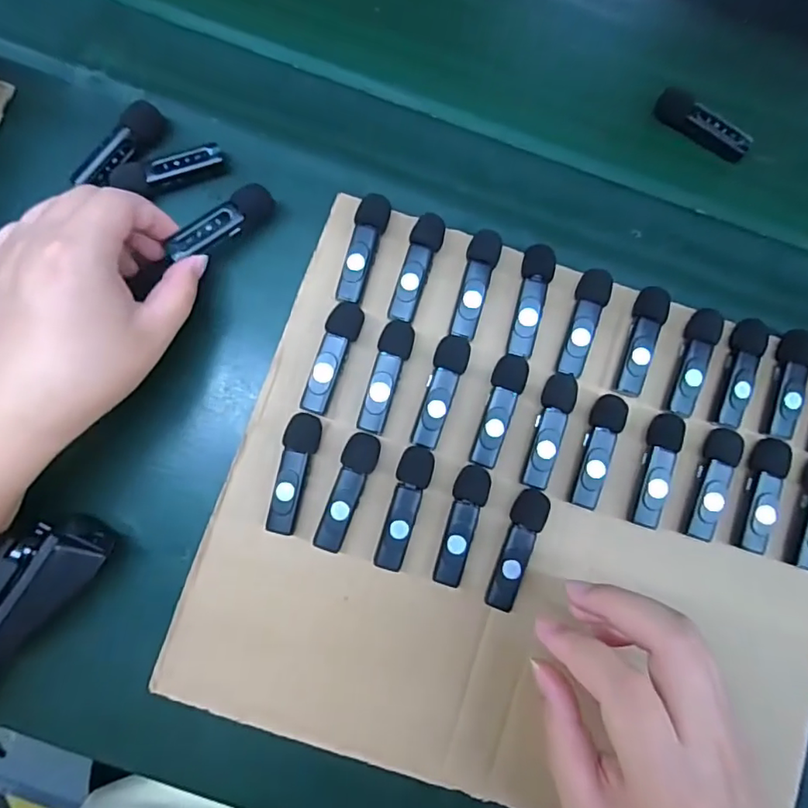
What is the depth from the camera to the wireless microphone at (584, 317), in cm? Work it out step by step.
Edges: (601, 269), (565, 374)
Actual size across the line of sight: about 6.5 cm
Apparent size = sqrt((601 - 565)^2 + (374 - 269)^2) = 111 px
Focal length: about 550 px
Depth = focal length * actual size / apparent size = 550 * 6.5 / 111 = 32.2 cm
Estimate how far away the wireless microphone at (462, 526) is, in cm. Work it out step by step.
Edges: (477, 465), (447, 586)
Actual size across the line of sight: about 6.9 cm
Apparent size = sqrt((477 - 447)^2 + (586 - 465)^2) = 125 px
Depth = focal length * actual size / apparent size = 550 * 6.9 / 125 = 30.4 cm
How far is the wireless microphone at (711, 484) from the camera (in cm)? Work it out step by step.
Edges: (730, 429), (694, 538)
Actual size across the line of sight: about 6.5 cm
Apparent size = sqrt((730 - 694)^2 + (538 - 429)^2) = 115 px
Depth = focal length * actual size / apparent size = 550 * 6.5 / 115 = 31.1 cm
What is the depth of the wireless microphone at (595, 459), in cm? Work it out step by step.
Edges: (615, 395), (578, 506)
Actual size across the line of sight: about 6.7 cm
Apparent size = sqrt((615 - 578)^2 + (506 - 395)^2) = 117 px
Depth = focal length * actual size / apparent size = 550 * 6.7 / 117 = 31.5 cm
